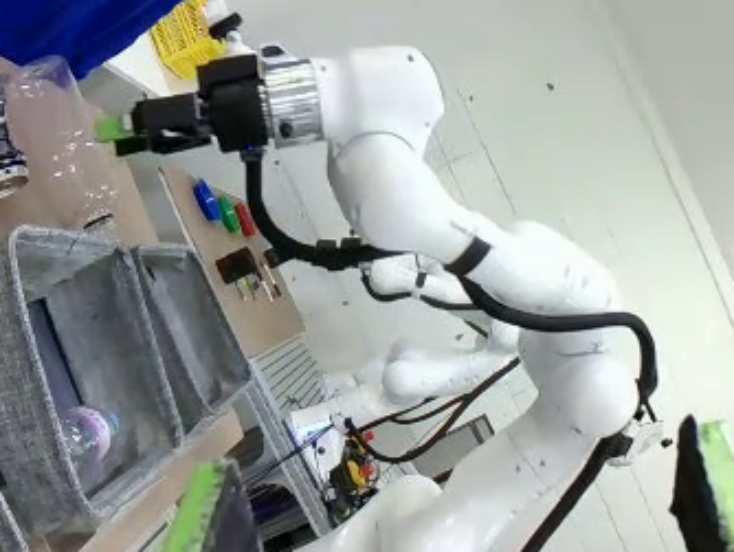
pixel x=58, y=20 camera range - 959 mm
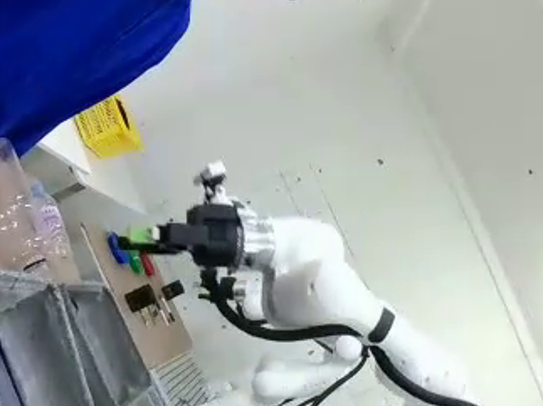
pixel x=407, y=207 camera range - 3706 mm
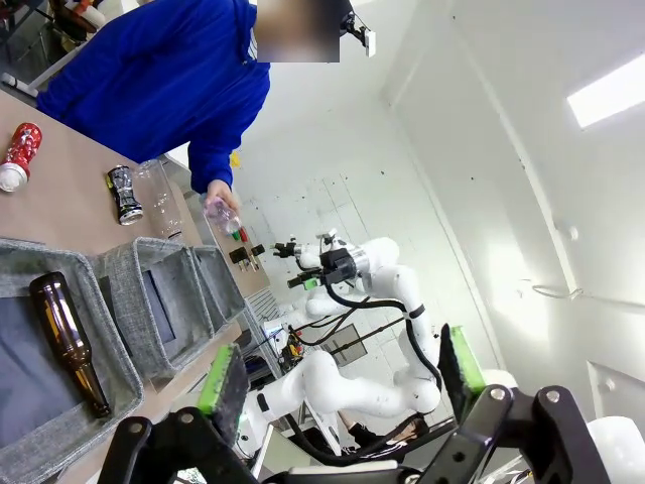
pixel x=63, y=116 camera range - 694 mm
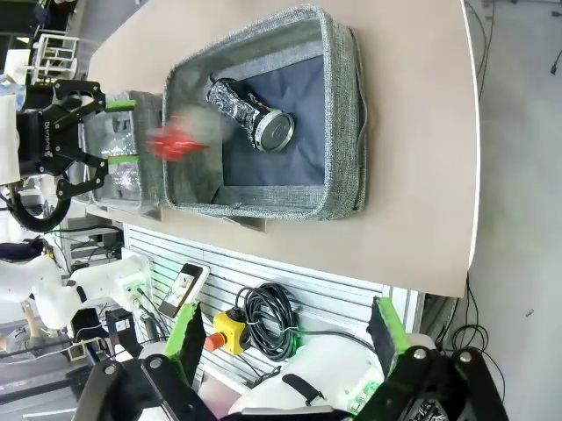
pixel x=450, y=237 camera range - 289 mm
